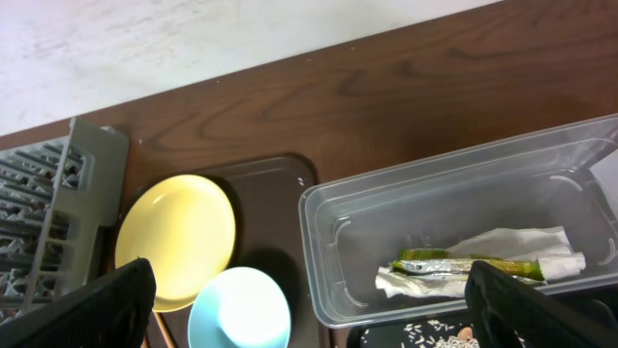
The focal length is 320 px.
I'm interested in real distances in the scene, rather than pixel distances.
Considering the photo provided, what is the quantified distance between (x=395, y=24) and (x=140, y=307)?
521 millimetres

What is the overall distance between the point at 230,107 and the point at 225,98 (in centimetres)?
2.2

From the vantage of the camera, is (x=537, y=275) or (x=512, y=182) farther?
(x=512, y=182)

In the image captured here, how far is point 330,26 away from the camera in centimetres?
48.4

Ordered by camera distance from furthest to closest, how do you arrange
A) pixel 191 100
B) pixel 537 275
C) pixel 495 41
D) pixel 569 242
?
pixel 191 100
pixel 495 41
pixel 569 242
pixel 537 275

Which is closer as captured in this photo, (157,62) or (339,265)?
(339,265)

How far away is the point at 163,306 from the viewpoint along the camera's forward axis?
40.6 cm

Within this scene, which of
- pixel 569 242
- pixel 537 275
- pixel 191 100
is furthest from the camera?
pixel 191 100

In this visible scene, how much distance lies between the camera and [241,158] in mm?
478

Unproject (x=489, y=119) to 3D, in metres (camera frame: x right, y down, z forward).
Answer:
(0.233, -0.071, 0.407)

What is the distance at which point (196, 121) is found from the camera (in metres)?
0.53

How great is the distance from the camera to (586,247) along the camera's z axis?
32.5cm

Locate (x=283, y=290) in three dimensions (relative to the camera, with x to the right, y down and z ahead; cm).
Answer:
(-3.2, 14.4, 38.9)

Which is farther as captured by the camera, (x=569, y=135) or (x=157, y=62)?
(x=157, y=62)

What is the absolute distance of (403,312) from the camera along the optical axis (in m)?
0.31

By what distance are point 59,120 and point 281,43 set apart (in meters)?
0.47

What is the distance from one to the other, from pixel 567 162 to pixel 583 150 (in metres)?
0.03

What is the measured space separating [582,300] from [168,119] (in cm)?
60.6

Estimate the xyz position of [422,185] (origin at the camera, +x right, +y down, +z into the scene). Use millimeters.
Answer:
(130, 13, 364)

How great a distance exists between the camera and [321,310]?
0.874 ft

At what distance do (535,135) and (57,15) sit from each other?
59.0cm

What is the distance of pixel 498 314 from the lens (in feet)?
0.27

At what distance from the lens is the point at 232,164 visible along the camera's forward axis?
478mm
